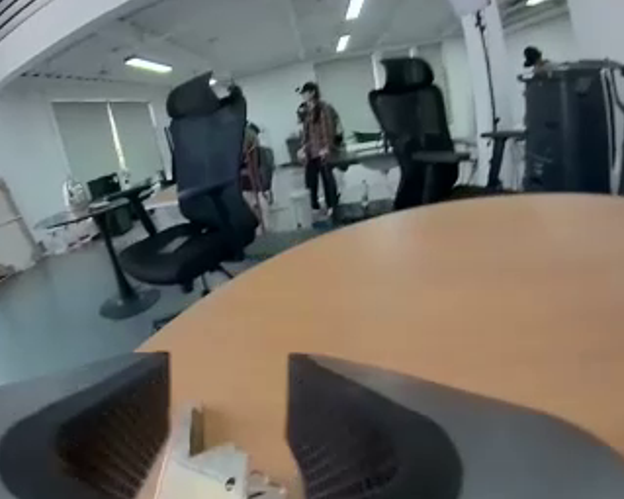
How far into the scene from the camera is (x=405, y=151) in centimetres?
146.5

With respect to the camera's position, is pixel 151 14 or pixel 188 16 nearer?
pixel 151 14

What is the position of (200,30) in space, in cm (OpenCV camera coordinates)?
(-145.6, -316.1, 336.7)

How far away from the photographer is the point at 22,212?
2.682 metres

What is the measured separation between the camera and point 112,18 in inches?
74.85

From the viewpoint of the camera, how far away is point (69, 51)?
247.2cm

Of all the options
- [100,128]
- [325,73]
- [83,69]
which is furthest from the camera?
[325,73]

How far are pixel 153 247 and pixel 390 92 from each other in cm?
140.7

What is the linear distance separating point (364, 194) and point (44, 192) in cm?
427.7

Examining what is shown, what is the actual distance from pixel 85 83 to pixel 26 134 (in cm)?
180.5

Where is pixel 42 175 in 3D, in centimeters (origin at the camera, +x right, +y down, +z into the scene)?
(-378.9, -98.5, 301.4)

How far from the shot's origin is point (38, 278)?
7.871 feet

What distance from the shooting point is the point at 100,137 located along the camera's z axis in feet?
14.187

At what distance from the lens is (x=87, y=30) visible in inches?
74.55

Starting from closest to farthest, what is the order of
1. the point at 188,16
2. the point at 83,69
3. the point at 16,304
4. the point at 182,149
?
the point at 182,149 < the point at 16,304 < the point at 188,16 < the point at 83,69

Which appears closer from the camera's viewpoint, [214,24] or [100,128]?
[214,24]

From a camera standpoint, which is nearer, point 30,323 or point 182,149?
point 182,149

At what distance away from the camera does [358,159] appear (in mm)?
2566

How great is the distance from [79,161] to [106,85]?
73.10 inches

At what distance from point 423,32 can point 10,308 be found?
8.139 m

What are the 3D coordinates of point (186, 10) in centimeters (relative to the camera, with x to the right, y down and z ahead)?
(-137.0, -290.2, 268.7)

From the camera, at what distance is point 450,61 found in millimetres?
6153

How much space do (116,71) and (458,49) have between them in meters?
7.403
